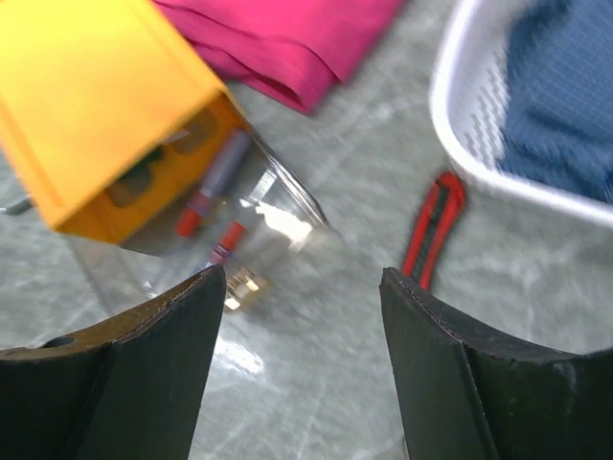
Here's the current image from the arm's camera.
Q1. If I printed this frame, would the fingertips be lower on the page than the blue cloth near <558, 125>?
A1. Yes

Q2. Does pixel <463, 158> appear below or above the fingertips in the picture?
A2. Above

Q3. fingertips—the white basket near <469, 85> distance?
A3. 33.0 cm

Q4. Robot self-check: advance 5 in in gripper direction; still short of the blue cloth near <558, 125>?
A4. Yes

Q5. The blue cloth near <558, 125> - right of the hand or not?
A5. Yes

